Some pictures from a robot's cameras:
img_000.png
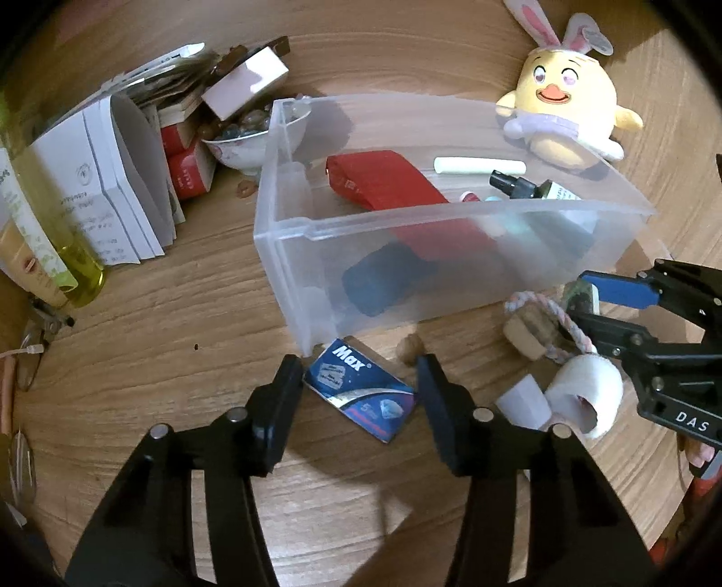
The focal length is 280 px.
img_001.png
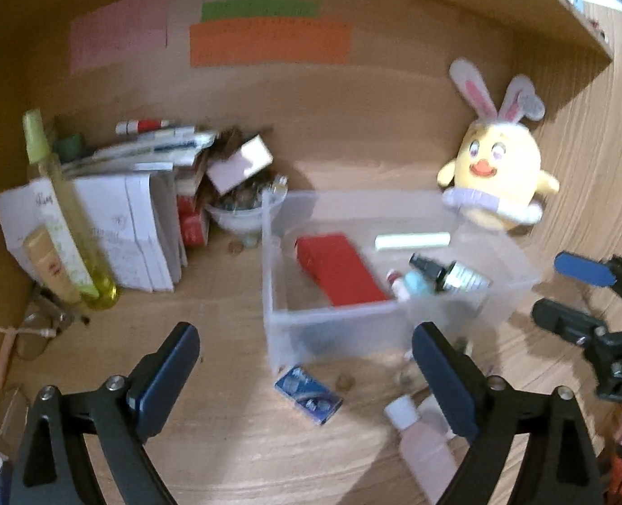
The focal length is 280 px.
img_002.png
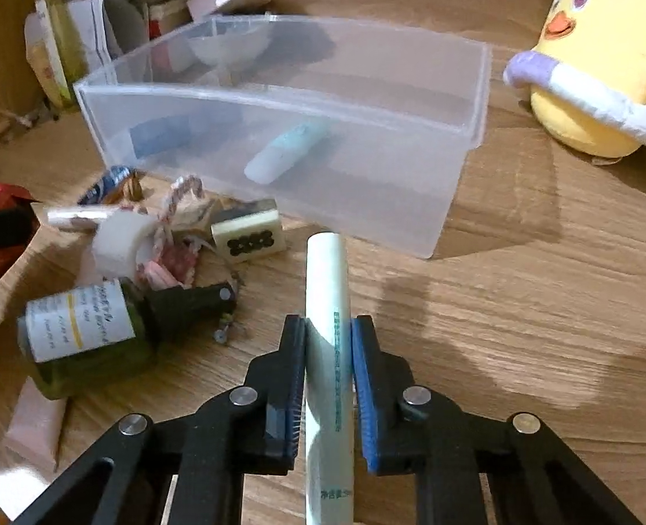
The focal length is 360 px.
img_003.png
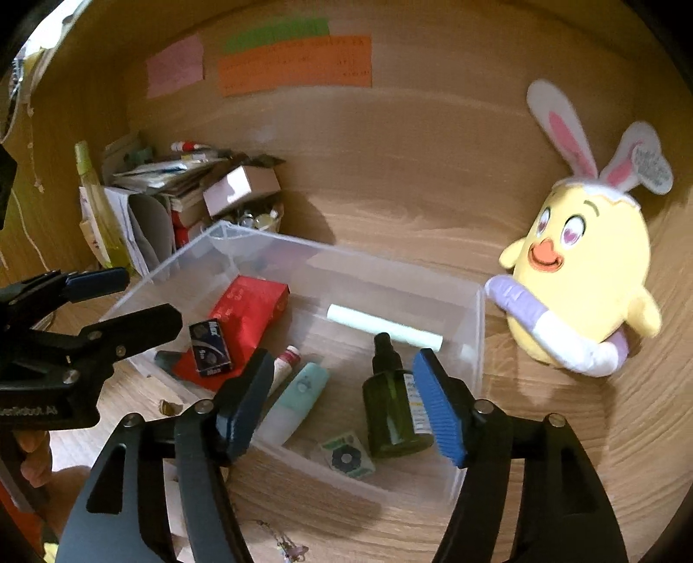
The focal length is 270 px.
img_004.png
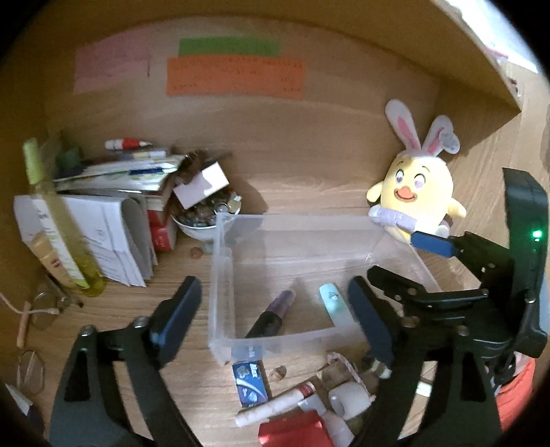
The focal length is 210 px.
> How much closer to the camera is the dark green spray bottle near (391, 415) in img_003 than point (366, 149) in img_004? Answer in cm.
23
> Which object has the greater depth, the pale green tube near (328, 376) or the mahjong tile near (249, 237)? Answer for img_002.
mahjong tile
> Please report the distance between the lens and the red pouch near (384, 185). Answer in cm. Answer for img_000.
17
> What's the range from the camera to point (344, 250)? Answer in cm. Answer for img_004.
33
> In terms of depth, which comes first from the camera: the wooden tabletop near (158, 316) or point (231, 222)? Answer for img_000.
wooden tabletop near (158, 316)
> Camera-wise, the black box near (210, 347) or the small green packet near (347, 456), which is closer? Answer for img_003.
small green packet
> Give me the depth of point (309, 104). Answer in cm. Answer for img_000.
17
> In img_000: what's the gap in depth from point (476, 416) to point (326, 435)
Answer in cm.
4
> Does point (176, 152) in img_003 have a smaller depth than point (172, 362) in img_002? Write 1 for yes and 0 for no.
0
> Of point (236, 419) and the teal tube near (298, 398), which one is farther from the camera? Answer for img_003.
teal tube near (298, 398)
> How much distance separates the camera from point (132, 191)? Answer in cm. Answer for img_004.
18
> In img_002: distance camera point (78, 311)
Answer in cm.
11
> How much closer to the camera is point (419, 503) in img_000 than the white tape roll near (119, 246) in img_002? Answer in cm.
5
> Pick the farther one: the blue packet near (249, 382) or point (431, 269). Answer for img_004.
point (431, 269)
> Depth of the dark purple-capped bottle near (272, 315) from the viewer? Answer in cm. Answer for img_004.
20
